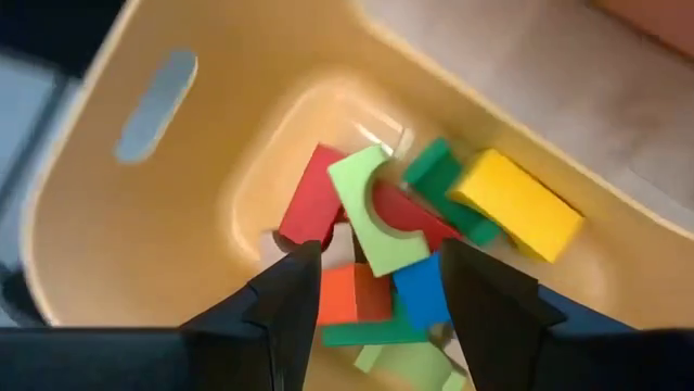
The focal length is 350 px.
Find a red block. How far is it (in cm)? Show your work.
Pixel: (355, 293)
Opposite edges: (351, 265), (355, 321)
Span in pixels = sqrt((355 - 351)^2 + (321 - 265)^2) = 56 px
Physical span ≈ 2.8 cm
Depth = focal length * physical span / span in pixels = 350 * 2.8 / 56 = 17.5 cm
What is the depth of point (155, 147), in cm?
17.4
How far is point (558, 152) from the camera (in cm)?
13.9
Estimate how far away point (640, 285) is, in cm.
18.1
